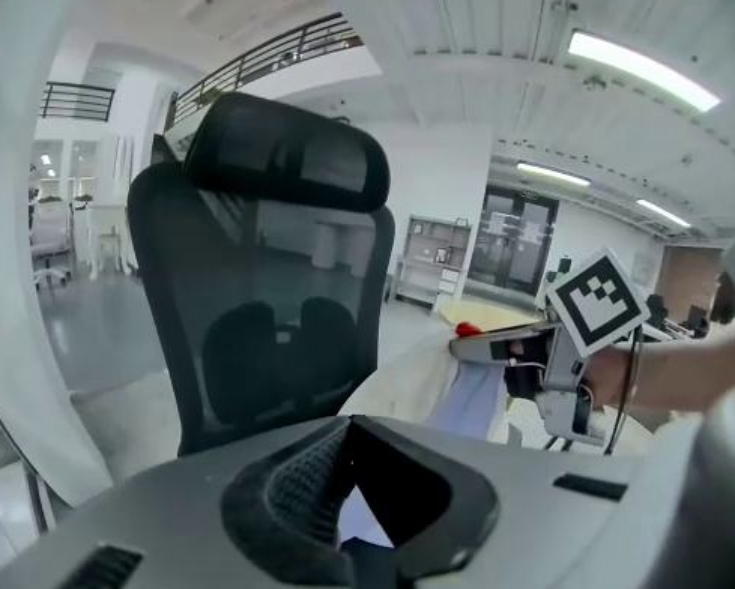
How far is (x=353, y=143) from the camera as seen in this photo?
38.3 centimetres

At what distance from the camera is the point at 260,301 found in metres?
0.362

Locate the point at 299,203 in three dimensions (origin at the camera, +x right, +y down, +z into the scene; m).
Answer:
(-0.118, -0.163, 0.378)

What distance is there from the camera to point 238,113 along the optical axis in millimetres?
242

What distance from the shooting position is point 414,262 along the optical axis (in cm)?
315.3

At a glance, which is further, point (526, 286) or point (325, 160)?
point (526, 286)

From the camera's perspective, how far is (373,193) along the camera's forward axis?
42.9 cm

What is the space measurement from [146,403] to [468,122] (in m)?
4.255

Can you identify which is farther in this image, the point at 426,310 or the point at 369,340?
the point at 426,310

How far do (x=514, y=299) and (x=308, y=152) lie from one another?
5.887 metres

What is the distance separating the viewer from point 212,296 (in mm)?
309

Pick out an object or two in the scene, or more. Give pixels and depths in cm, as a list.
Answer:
- clothes (468, 400): 22.7 cm

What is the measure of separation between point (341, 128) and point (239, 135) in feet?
0.643

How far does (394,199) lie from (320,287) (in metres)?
3.229

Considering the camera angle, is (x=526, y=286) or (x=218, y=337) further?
(x=526, y=286)

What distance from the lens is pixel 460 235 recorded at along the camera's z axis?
303.1cm

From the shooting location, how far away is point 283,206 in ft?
1.187

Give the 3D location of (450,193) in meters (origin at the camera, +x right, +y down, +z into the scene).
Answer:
(1.174, -1.422, 3.002)
